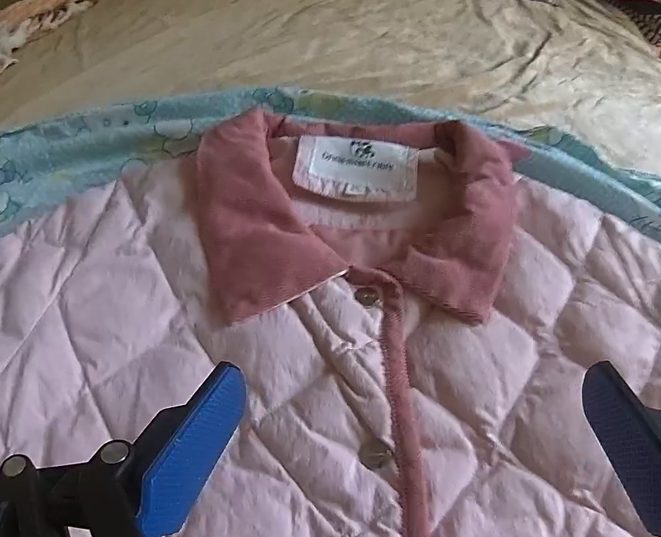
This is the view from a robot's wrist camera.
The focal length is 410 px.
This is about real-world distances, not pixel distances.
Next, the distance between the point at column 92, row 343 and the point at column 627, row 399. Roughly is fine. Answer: 251 mm
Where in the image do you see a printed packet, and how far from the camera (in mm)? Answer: no printed packet in view
